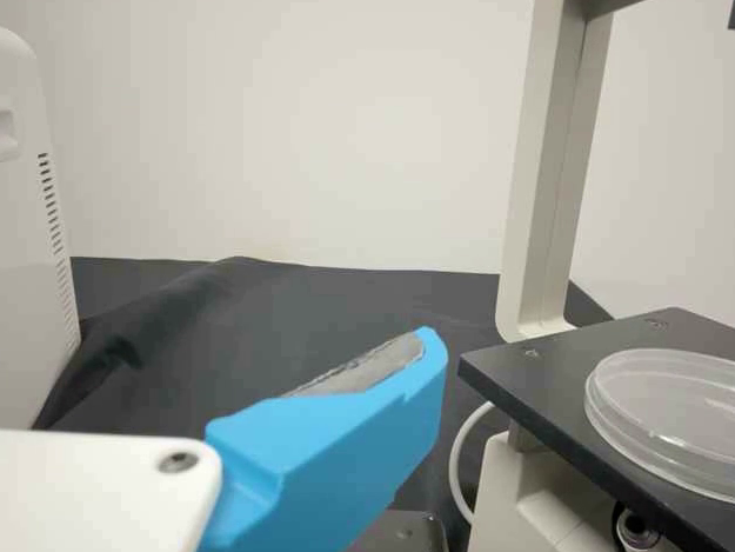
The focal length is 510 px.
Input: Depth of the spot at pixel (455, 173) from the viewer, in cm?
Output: Depth: 72.3 cm.
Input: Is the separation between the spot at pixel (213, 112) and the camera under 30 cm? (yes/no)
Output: no
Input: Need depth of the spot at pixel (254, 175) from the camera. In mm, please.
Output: 735 mm from the camera.
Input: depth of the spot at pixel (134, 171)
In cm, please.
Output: Maybe 73.9 cm.
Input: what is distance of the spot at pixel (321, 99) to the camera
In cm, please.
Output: It's about 69.4 cm away.
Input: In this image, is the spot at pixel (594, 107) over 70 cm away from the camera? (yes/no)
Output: no
